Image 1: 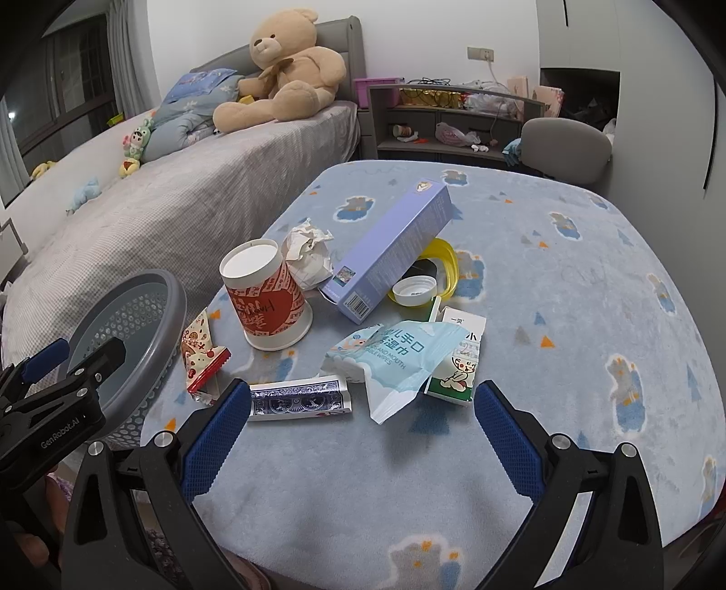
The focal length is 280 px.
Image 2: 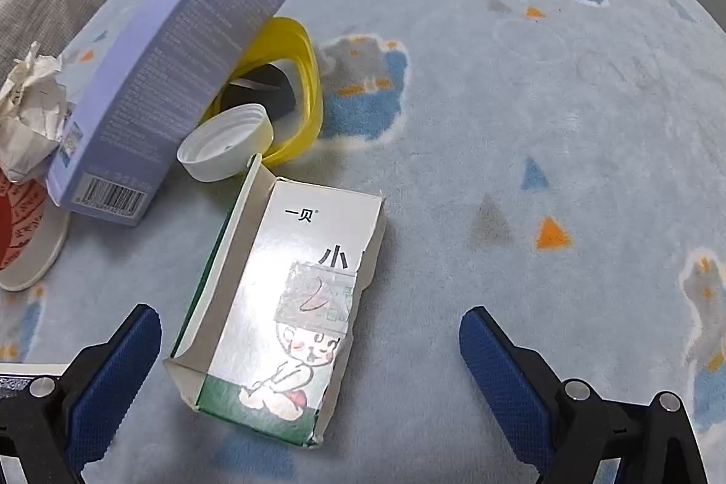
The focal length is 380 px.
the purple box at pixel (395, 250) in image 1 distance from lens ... 9 inches
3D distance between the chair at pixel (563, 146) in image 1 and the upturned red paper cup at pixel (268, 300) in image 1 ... 38 inches
